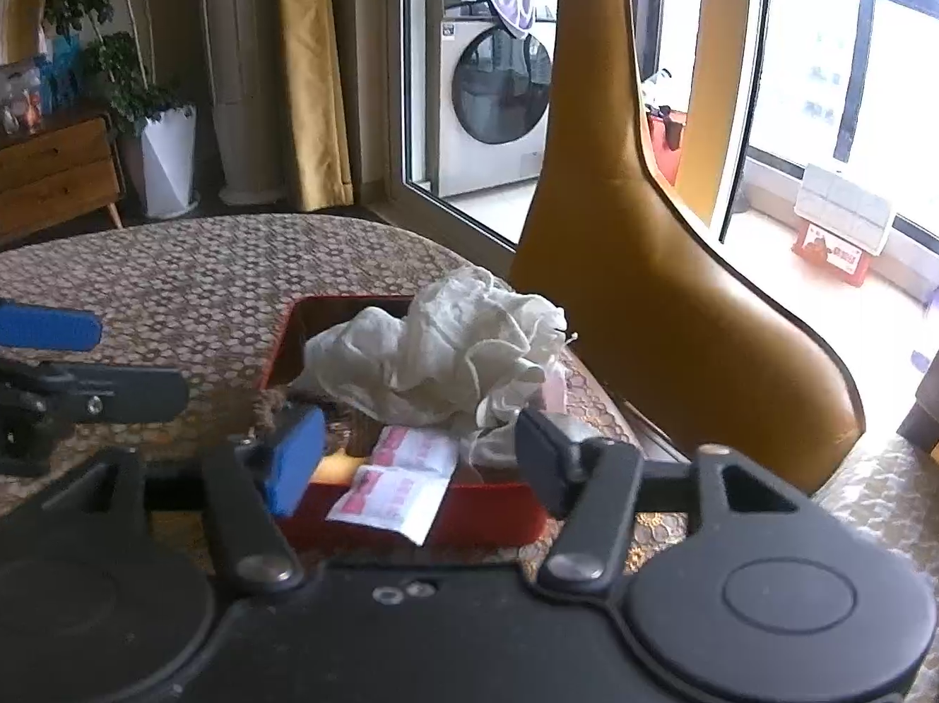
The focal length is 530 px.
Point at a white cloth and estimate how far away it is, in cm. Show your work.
Location: (475, 346)
Endpoints: (356, 315), (537, 390)
Apparent size = √((537 − 356)² + (390 − 315)²) = 196 px
True size ≈ 12.5 cm
Depth = focal length × true size ÷ apparent size = 530 × 12.5 ÷ 196 = 33.8 cm
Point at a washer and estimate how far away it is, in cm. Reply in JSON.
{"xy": [487, 78], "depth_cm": 178.8}
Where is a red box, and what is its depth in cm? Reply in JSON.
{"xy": [490, 515], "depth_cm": 26.9}
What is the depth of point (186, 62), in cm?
164.4
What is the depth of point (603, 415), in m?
0.376
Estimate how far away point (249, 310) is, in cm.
49.7
